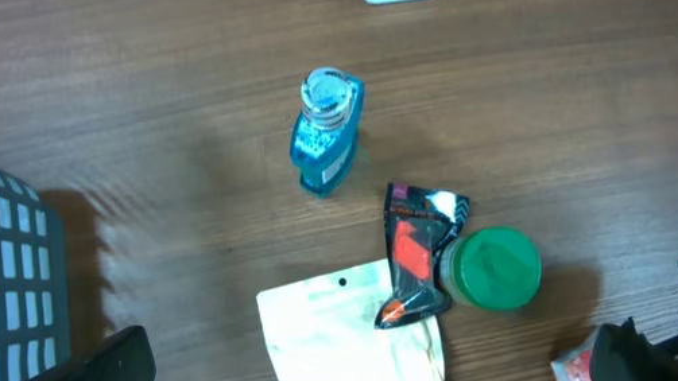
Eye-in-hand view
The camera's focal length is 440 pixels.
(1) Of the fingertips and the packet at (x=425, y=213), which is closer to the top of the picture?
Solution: The packet at (x=425, y=213).
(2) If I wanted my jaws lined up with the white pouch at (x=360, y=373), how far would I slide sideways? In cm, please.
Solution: 1.1 cm to the left.
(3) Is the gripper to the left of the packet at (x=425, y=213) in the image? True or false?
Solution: True.
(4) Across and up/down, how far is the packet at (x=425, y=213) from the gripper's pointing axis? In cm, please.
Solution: 4.8 cm to the right; 12.4 cm down.
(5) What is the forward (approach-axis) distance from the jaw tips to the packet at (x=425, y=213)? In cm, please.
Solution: 29.0 cm.
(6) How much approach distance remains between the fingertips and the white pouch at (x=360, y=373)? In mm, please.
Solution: 195 mm.
